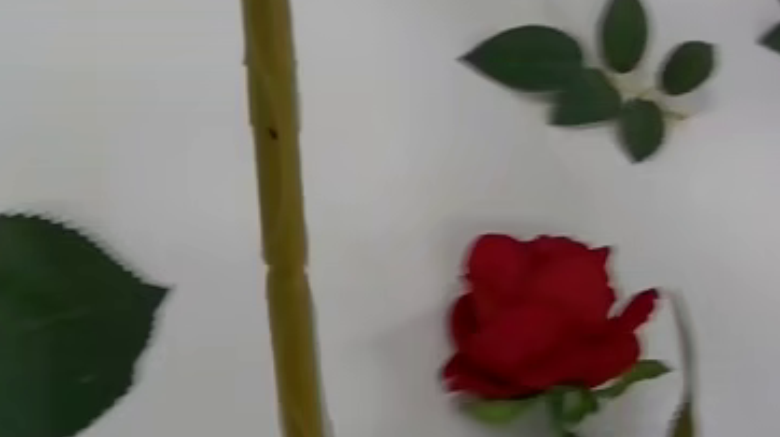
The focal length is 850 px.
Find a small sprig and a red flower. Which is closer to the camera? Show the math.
Small sprig: pixel (641, 119), depth ≈ 49.9 cm
Red flower: pixel (520, 321), depth ≈ 34.1 cm
Comparison: 34.1 < 49.9
Closer to the camera: red flower
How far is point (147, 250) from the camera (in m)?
0.38
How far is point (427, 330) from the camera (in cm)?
38.9
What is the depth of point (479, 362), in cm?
35.3
